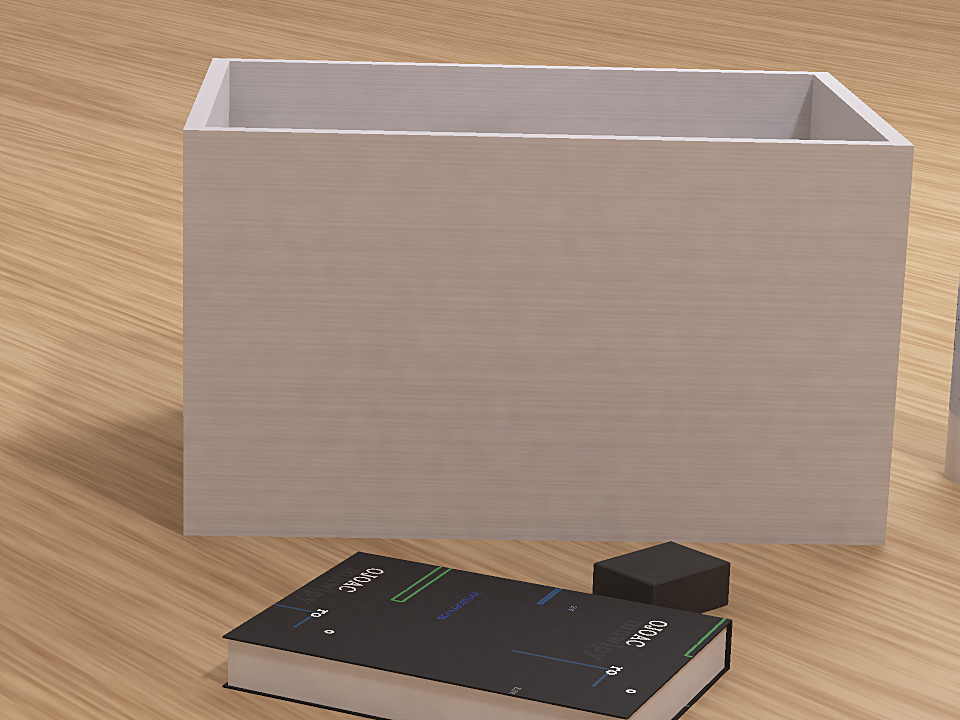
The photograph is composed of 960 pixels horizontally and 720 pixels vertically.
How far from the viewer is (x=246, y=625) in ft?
3.850

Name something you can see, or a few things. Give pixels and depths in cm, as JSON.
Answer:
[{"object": "book", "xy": [473, 648], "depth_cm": 115.4}]

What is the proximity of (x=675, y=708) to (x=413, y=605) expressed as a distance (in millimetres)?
139

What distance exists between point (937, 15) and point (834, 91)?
2.288 m

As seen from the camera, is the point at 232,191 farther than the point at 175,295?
No

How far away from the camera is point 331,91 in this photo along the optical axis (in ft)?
5.130

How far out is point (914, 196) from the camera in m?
2.365

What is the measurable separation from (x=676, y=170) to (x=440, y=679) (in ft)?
1.123

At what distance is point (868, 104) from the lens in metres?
2.891

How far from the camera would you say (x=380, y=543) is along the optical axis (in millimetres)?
1368

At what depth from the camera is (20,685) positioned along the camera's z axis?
1.162 meters

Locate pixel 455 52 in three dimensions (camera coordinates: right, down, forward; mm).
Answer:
(-31, -385, 3202)

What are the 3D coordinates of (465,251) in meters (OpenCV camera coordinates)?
(-0.008, -0.057, 1.338)

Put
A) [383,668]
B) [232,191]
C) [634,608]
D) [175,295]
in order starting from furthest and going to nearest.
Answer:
[175,295] → [232,191] → [634,608] → [383,668]

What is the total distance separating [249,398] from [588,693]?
324 mm

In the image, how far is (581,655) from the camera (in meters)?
1.149

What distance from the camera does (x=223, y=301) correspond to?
1.339 m

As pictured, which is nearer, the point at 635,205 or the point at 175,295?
the point at 635,205
